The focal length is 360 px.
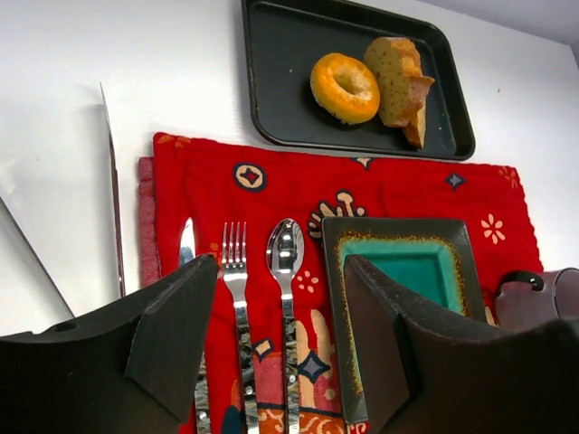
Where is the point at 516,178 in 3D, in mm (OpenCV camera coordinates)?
(344, -67, 538)

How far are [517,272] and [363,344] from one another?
38.3cm

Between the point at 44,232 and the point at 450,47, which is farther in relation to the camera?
the point at 450,47

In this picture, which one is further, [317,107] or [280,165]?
[317,107]

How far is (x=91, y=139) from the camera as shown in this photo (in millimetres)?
341

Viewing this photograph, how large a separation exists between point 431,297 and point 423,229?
8.3cm

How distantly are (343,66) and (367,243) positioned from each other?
0.23m

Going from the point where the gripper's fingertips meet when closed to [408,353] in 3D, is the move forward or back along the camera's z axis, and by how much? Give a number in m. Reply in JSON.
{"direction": "back", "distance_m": 0.081}

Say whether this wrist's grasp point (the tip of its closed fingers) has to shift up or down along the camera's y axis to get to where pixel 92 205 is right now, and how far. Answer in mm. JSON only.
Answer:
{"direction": "up", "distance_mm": 31}

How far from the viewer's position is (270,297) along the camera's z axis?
13.87 inches

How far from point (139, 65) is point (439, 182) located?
1.290 ft

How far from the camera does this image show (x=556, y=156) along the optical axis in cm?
62.0

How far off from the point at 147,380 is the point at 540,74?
85.3 centimetres

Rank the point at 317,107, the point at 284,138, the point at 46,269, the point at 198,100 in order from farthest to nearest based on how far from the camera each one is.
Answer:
the point at 317,107 > the point at 284,138 > the point at 198,100 > the point at 46,269

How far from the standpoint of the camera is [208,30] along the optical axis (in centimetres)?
42.6

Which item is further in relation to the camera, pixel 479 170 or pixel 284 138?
pixel 479 170

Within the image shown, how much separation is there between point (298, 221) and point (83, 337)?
32.4 centimetres

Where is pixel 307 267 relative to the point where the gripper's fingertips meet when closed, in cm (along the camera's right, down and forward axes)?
(2.2, 3.2, 22.6)

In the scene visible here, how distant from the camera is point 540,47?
70.7 centimetres

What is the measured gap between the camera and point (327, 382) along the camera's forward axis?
351mm

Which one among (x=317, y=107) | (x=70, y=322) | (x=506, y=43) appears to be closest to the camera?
(x=70, y=322)

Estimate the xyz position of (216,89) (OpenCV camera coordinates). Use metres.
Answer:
(-0.087, -0.154, 0.407)

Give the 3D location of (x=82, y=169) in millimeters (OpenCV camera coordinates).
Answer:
(-197, -49, 331)

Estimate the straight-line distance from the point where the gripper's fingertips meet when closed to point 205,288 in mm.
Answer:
33

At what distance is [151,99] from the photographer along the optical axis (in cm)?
37.5

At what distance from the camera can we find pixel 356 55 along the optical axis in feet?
1.67

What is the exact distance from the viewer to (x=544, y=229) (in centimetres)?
55.0
